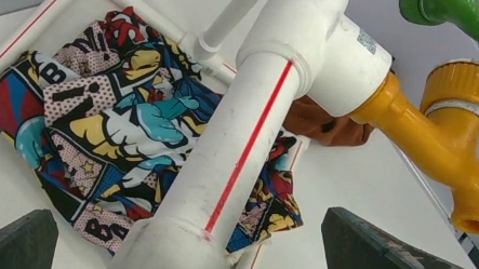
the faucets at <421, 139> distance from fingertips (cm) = 13.5
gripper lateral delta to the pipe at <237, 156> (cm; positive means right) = +1.7
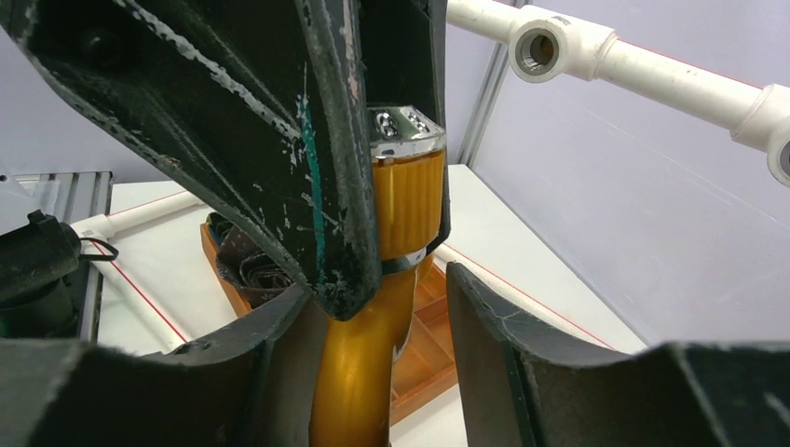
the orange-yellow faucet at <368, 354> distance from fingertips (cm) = 5.9
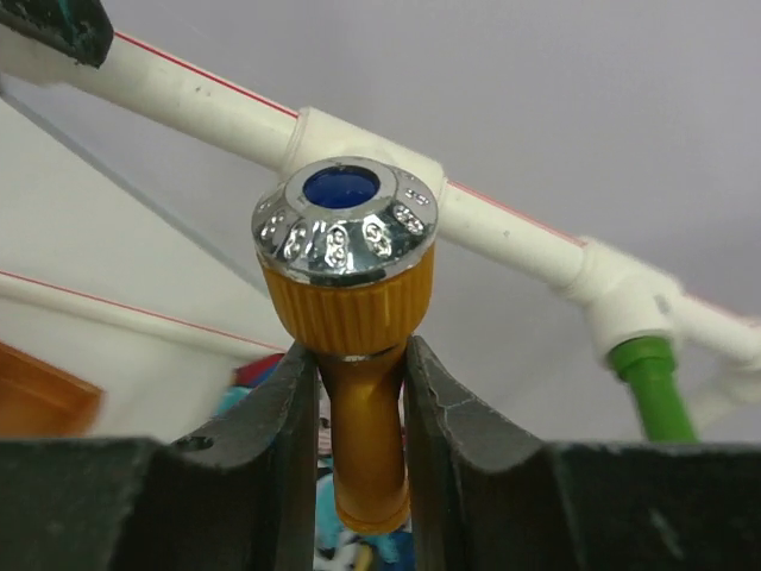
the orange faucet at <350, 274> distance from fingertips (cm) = 5.6
